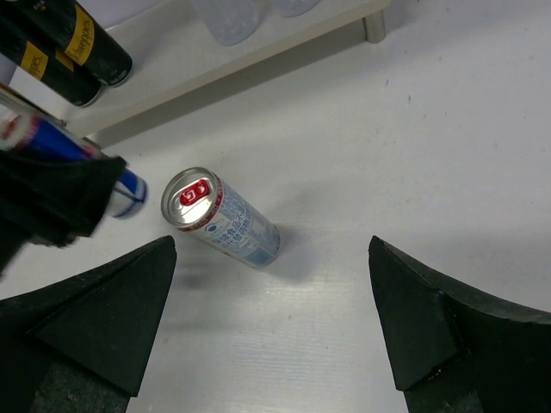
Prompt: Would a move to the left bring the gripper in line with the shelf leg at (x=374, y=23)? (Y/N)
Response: N

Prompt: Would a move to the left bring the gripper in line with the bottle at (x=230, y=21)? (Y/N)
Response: Y

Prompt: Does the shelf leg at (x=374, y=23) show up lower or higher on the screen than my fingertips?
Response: Higher

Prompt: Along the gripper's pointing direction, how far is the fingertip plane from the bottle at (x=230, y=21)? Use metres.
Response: Roughly 0.338 metres

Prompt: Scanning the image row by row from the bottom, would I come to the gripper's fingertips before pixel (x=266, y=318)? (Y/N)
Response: N

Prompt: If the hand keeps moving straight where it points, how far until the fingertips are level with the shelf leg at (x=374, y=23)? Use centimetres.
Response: Roughly 33.8 centimetres

